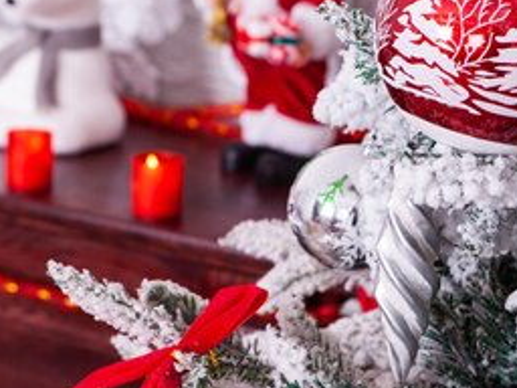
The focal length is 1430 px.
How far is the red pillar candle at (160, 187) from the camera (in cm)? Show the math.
Endpoints: (157, 150), (157, 224)
Actual size ≈ 7.2 cm
Apparent size = 224 - 150 = 74 px
Distance from the camera = focal length * actual size / apparent size = 1430 * 7.2 / 74 = 139.1 cm
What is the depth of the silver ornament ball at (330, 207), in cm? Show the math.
Endpoints: (337, 144), (337, 269)
Actual size ≈ 8.4 cm
Apparent size = 269 - 144 = 125 px
Distance from the camera = focal length * actual size / apparent size = 1430 * 8.4 / 125 = 96.1 cm
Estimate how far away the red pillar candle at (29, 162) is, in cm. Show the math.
Endpoints: (30, 128), (30, 196)
Actual size ≈ 6.9 cm
Apparent size = 196 - 128 = 68 px
Distance from the camera = focal length * actual size / apparent size = 1430 * 6.9 / 68 = 145.1 cm
